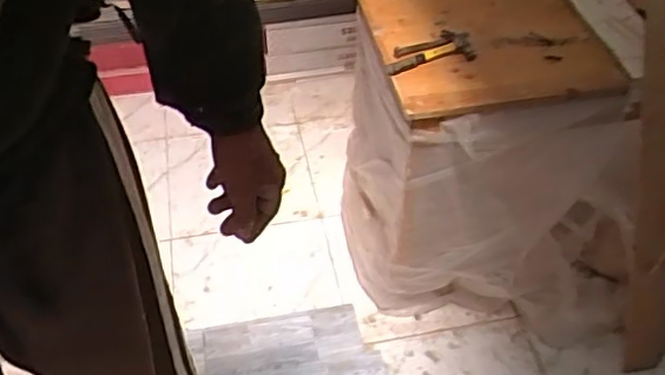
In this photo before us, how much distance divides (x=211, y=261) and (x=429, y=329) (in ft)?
2.30

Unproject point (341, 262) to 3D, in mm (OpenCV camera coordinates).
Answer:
(27, 230, 2096)

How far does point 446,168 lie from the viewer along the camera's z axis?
1624 millimetres

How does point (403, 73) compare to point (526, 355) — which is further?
point (526, 355)

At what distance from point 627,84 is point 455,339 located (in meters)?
0.87

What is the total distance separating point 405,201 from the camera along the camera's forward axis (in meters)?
1.68

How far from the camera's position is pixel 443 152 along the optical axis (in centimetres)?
157.2

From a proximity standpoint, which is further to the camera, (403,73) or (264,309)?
(264,309)

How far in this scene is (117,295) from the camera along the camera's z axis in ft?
1.99

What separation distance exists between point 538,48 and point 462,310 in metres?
0.81

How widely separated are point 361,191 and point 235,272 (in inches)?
18.45

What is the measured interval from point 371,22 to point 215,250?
886 millimetres

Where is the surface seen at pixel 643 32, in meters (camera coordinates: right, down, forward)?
(0.678, -0.338, 1.488)

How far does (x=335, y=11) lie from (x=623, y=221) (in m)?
1.27

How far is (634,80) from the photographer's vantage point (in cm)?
159.1

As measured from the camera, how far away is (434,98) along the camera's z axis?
1531mm

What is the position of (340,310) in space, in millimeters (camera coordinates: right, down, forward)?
(20, 327, 1810)

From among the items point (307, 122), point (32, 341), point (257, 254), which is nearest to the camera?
point (32, 341)

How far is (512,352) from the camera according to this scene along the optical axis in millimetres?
1973

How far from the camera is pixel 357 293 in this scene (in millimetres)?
2041

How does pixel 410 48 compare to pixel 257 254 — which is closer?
pixel 410 48

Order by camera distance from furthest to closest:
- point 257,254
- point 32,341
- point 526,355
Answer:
point 257,254
point 526,355
point 32,341

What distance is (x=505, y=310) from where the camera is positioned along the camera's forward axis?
6.568ft
